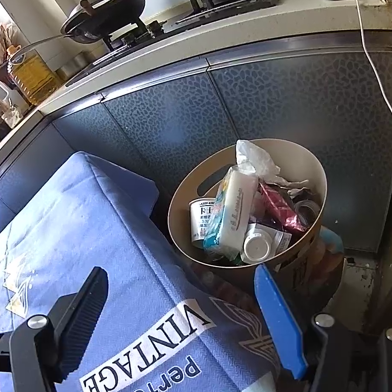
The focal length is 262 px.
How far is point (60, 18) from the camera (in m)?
0.96
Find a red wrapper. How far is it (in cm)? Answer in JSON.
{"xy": [280, 210], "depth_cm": 27.7}
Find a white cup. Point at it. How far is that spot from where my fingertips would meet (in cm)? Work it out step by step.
Where the fingertips would meet: pixel (183, 276), depth ≈ 12.9 cm
White cup: pixel (201, 217), depth ≈ 35.4 cm
Forward = object depth − fingertip depth = 35.4 − 12.9 = 22.5 cm
Right of the fingertips ≈ 2.7 cm
Down from the fingertips ≈ -2.0 cm
Straight-line distance = √(forward² + right² + down²) = √(22.5² + 2.7² + (-2.0)²) = 22.7 cm
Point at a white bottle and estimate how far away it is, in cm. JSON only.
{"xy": [257, 244], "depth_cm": 25.7}
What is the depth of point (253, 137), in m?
0.56
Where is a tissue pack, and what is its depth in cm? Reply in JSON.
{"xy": [231, 208], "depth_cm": 28.7}
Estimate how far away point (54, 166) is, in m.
0.99
